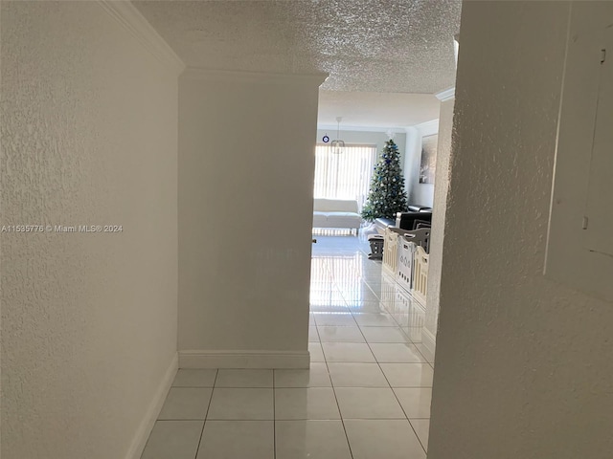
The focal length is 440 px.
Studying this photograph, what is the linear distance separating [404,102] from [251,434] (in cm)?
465

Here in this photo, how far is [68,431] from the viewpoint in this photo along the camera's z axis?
4.62 feet

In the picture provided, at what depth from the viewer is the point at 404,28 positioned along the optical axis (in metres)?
2.01

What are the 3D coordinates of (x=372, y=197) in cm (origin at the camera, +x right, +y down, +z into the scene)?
(139, -68, 943)

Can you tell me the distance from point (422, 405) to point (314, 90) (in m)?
2.18

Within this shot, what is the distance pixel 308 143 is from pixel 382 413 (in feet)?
5.93

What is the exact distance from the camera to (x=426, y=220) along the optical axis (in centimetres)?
712

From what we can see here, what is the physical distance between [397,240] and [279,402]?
3.40 m

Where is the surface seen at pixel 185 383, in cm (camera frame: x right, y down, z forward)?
(-81, 103, 296)

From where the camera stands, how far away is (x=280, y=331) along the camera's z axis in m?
3.23

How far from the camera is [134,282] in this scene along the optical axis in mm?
2074

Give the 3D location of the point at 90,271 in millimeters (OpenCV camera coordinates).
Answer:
(-756, 146, 1554)

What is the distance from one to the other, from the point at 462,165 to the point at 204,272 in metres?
2.46

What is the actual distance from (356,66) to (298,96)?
461mm

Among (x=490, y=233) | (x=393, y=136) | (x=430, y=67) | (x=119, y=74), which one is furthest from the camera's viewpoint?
(x=393, y=136)

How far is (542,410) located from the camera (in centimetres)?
66

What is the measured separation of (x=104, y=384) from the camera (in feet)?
5.64

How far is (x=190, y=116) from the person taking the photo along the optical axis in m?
2.96

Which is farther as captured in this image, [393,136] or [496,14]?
[393,136]

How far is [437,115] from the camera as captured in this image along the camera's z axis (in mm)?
7215

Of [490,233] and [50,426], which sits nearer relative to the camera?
[490,233]

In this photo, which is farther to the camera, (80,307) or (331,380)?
(331,380)

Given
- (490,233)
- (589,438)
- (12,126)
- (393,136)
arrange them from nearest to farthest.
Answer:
1. (589,438)
2. (490,233)
3. (12,126)
4. (393,136)
